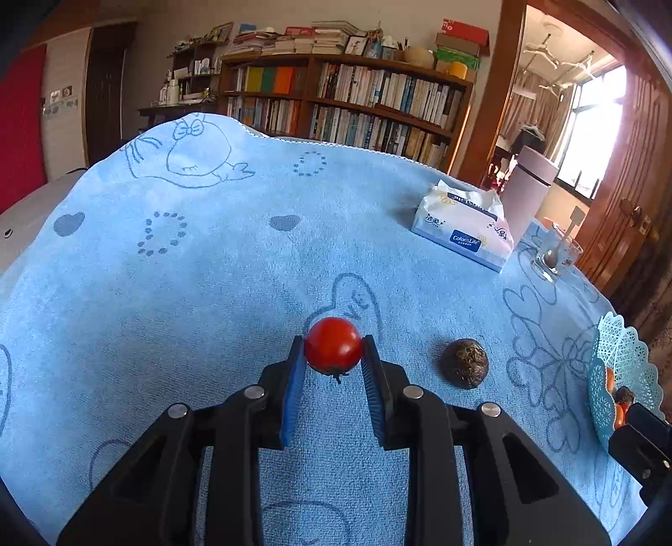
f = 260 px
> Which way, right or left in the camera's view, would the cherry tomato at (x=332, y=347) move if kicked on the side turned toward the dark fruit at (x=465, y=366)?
left
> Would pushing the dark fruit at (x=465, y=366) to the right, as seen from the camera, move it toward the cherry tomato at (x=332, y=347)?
no
